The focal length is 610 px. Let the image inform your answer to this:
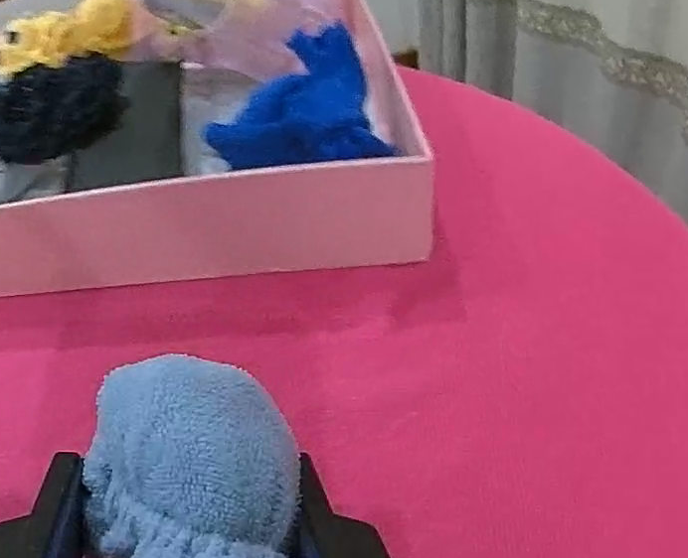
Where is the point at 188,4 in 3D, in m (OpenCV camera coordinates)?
(-0.073, -0.144, 0.290)

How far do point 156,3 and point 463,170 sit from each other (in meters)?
0.18

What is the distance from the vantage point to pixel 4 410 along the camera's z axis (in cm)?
19.3

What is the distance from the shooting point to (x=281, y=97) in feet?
0.82

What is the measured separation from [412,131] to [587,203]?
98 mm

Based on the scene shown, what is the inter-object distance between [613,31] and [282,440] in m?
1.17

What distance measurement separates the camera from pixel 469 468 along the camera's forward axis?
0.18m

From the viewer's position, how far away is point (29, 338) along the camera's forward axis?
21.9cm

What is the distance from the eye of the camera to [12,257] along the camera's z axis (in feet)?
0.72

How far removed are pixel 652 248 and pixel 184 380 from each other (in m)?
0.22

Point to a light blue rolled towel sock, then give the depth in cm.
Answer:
(190, 464), 9.6 cm

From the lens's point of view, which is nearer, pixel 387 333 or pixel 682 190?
pixel 387 333

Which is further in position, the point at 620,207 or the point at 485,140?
the point at 485,140

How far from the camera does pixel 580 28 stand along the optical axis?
3.764 ft

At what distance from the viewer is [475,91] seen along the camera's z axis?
1.142 feet

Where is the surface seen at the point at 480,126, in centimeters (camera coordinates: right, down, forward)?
(7.6, -8.1, 31.9)

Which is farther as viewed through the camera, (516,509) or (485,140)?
(485,140)

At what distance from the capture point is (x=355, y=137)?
0.798 feet
